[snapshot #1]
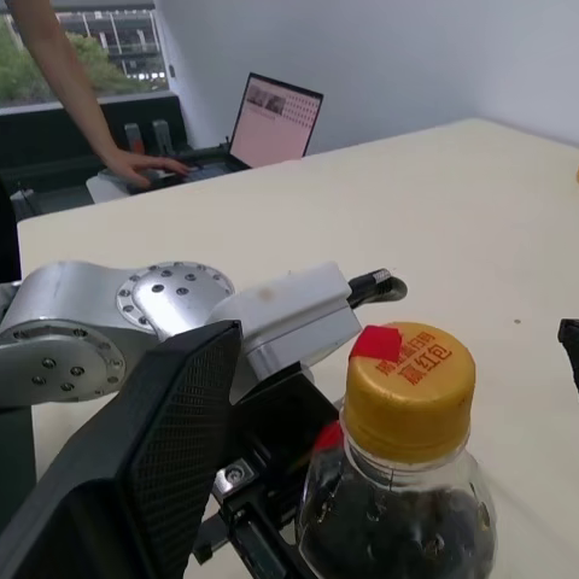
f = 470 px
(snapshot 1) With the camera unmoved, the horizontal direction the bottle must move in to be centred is left.
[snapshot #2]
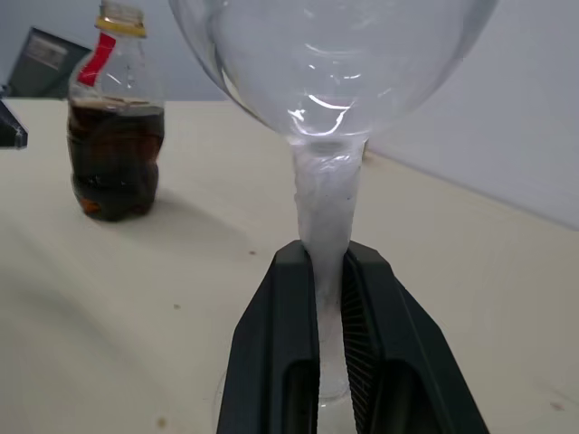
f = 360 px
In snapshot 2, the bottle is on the left.
